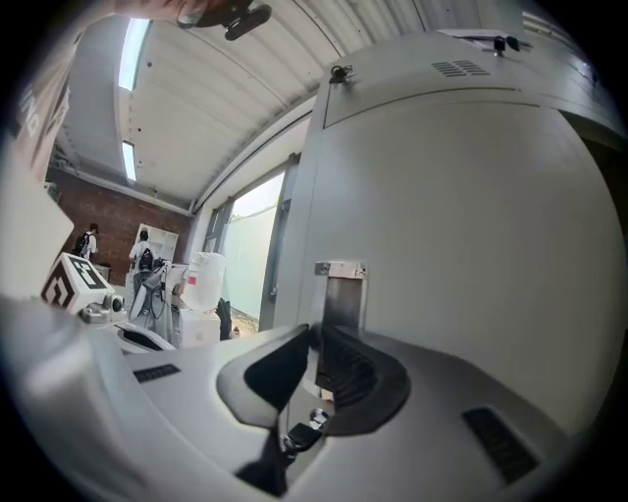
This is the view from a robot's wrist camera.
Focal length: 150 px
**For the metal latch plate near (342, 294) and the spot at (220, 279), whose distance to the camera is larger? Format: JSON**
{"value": "spot at (220, 279)"}

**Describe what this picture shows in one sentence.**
A fisheye view from a gripper with dark-padded jaws in front of a large pale grey panel with a small metal plate, with two people, assorted equipment and a brick wall in the room behind.

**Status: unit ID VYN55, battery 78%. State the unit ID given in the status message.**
The unit ID is VYN55.

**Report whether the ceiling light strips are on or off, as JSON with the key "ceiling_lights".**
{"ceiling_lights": "on"}

